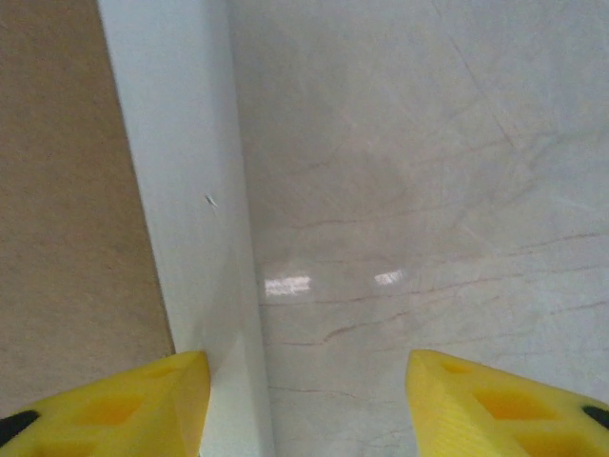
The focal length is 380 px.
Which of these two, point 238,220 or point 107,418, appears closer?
point 107,418

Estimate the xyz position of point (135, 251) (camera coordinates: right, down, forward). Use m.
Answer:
(-0.047, 0.006, 0.107)

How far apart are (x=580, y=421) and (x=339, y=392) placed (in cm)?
8.3

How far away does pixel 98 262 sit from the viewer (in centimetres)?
10.8

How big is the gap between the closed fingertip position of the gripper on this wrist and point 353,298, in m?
0.031

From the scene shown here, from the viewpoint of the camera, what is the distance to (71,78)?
0.089m

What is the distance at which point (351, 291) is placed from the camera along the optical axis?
4.55 inches

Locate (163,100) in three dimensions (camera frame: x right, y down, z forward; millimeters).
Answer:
(-33, -31, 89)

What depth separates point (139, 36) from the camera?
0.279 ft

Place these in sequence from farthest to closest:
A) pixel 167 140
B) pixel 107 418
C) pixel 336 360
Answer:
pixel 336 360
pixel 167 140
pixel 107 418

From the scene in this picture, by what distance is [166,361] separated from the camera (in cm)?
8.4

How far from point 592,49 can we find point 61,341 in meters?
0.170

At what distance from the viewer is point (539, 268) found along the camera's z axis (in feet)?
0.375

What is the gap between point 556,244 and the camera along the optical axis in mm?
111

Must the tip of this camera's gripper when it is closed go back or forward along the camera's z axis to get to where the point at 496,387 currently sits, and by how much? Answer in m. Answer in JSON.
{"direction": "back", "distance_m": 0.022}

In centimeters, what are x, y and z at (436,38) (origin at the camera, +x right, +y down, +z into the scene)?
(3.3, -4.6, 8.9)

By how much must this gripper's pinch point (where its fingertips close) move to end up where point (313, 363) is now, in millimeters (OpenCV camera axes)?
(3, 10, 33)

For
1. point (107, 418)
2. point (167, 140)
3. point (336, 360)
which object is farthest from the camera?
point (336, 360)

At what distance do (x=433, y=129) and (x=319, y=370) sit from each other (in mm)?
85

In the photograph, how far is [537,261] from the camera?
0.372 feet

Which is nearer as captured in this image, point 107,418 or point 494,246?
point 107,418

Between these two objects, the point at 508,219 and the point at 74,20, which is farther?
the point at 508,219

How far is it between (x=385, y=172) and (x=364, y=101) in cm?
2.0

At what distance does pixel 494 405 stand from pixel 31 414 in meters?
0.084

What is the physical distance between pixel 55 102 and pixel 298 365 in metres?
0.103

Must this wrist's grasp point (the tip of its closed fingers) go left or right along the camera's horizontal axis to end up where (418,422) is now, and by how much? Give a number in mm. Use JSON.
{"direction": "right", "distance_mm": 26}

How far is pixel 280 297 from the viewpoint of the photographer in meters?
0.115
